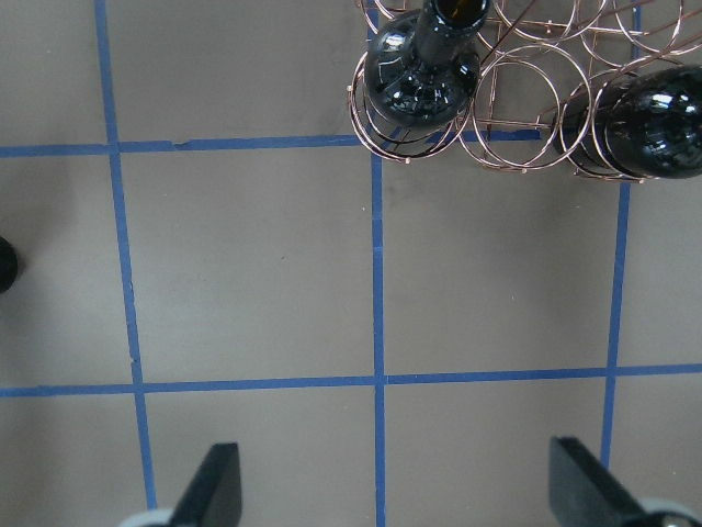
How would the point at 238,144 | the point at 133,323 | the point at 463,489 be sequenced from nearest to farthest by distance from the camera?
the point at 238,144 → the point at 133,323 → the point at 463,489

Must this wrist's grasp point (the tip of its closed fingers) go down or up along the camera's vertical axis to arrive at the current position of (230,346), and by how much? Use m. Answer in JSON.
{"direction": "down", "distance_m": 0.026}

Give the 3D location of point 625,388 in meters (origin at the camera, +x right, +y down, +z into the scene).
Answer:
(0.278, 0.132, 0.523)

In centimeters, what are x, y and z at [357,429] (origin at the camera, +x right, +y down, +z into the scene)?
(0.0, 17.6, 52.8)

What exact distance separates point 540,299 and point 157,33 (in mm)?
438

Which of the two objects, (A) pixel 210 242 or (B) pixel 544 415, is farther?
(B) pixel 544 415

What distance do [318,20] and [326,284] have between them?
24.3cm

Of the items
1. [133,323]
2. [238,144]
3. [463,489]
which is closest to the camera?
[238,144]

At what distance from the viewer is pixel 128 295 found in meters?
0.50

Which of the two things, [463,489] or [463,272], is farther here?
[463,489]

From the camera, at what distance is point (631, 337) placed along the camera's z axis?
0.51 m

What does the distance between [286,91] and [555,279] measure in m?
0.32

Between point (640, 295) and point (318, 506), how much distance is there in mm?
398

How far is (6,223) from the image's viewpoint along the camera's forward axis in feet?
1.58

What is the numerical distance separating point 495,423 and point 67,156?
49.6cm

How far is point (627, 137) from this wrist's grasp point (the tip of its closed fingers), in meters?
0.28

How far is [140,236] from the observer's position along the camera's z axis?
1.598ft

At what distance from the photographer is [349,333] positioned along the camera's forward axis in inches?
20.00

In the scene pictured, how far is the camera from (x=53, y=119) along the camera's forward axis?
466mm

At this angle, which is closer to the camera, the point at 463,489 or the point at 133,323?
the point at 133,323

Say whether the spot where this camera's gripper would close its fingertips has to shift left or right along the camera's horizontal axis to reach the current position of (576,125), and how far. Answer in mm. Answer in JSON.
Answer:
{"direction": "right", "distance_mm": 167}

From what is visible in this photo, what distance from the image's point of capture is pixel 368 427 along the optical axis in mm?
527

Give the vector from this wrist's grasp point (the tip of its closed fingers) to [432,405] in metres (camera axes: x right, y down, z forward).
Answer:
(0.067, 0.090, 0.364)

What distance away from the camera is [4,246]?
18.75 inches

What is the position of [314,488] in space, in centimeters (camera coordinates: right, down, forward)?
(-4.6, 24.2, 54.0)

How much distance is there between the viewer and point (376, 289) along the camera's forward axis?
50.0 centimetres

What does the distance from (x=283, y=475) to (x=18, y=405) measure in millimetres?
282
